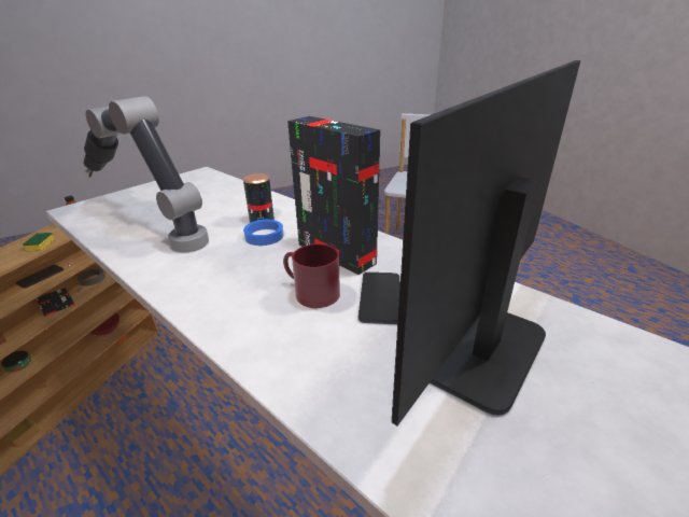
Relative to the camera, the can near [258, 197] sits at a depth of 992 mm.
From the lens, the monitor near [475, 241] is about 446 mm away.
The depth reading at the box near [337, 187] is 767 mm.
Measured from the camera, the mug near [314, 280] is 703 mm away.
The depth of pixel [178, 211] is 869 mm.
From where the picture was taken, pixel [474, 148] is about 353 mm away.
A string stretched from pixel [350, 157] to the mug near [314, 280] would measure 229 mm.
